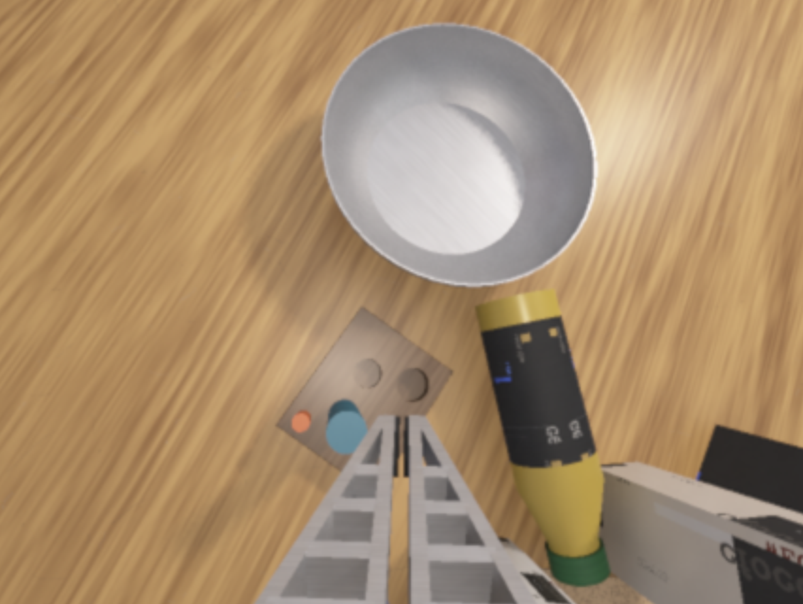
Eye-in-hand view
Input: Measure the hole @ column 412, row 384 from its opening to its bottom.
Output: ~10 millimeters
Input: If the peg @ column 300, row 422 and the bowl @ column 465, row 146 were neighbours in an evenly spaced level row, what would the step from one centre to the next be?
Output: ~171 millimeters
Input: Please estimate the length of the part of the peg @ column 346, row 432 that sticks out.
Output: ~60 millimeters
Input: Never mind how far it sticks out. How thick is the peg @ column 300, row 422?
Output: ~9 millimeters
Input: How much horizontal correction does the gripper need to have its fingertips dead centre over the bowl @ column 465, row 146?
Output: ~145 millimeters
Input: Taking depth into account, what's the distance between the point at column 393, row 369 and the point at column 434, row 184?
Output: ~119 millimeters
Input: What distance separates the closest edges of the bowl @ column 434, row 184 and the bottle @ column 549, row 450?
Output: ~8 millimeters
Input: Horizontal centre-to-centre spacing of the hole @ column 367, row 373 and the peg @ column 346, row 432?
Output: ~25 millimeters
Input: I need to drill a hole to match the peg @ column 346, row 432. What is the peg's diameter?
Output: ~17 millimeters
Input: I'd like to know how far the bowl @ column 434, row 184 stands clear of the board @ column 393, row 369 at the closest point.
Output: ~32 millimeters
